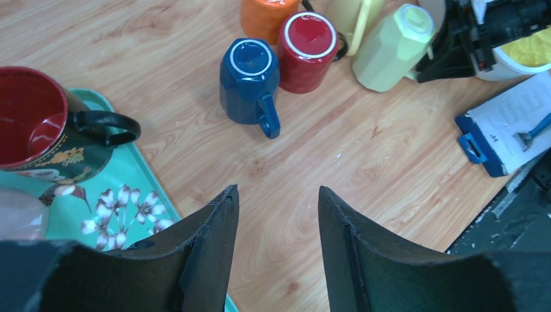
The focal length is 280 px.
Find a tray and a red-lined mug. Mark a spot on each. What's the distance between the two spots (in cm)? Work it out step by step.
Tray: pixel (136, 203), depth: about 36.7 cm
Red-lined mug: pixel (308, 37), depth: about 37.0 cm
Difference in the image plane: about 31.5 cm
Depth difference = 37.0 - 36.7 = 0.3 cm
Total distance = sqrt(difference in the image plane^2 + depth difference^2) = sqrt(31.5^2 + 0.3^2) = 31.5 cm
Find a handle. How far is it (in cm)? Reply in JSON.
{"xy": [266, 114], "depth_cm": 35.7}
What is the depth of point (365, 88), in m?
0.463
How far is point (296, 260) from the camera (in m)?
0.384
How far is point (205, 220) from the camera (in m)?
0.095
